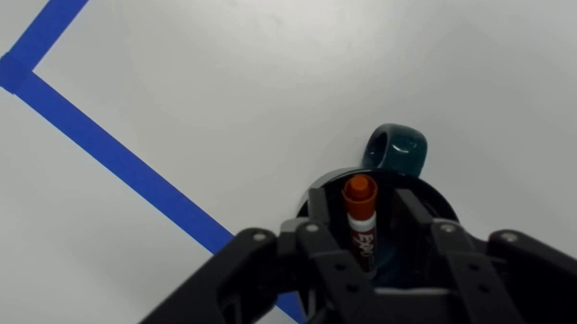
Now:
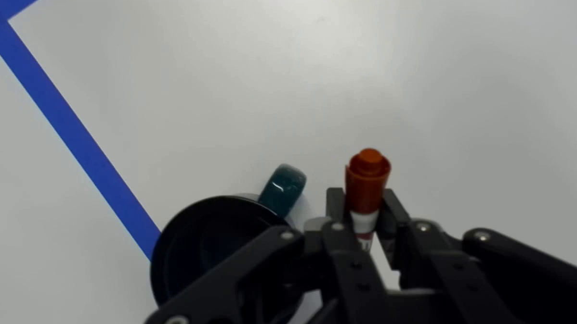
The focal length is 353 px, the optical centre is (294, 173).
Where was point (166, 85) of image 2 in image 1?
[221, 97]
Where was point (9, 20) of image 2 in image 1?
[33, 70]
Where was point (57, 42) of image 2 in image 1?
[92, 81]
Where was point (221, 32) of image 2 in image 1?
[266, 23]
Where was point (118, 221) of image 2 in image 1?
[209, 255]
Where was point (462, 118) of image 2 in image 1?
[554, 50]
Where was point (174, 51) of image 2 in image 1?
[220, 58]
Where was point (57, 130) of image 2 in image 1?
[119, 176]
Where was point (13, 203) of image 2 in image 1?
[95, 263]
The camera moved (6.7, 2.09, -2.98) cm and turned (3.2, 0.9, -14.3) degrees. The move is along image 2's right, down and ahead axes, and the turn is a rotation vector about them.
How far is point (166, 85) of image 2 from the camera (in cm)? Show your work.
In image 1: (221, 97)
Lens distortion: small
Corrected for the turn = (221, 97) rotated by (-3.2, -0.9, 14.3) degrees = (235, 101)
Disparity in x = 235 - 166 = 69 px
Pixels from centre = 235 - 294 = -59 px
Depth = (focal length * move right - pixels from centre * move ahead) / disparity = (353 * 6.7 - (-59) * (-2.98)) / 69 = (2365.1 - 175.82) / 69 = 2189.28 / 69 = 31.7 cm
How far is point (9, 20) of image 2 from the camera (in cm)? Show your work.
In image 1: (33, 70)
Lens distortion: small
Corrected for the turn = (33, 70) rotated by (-3.2, -0.9, 14.3) degrees = (61, 29)
Disparity in x = 61 - 9 = 52 px
Pixels from centre = 61 - 294 = -233 px
Depth = (focal length * move right - pixels from centre * move ahead) / disparity = (353 * 6.7 - (-233) * (-2.98)) / 52 = (2365.1 - 694.34) / 52 = 1670.76 / 52 = 32.1 cm
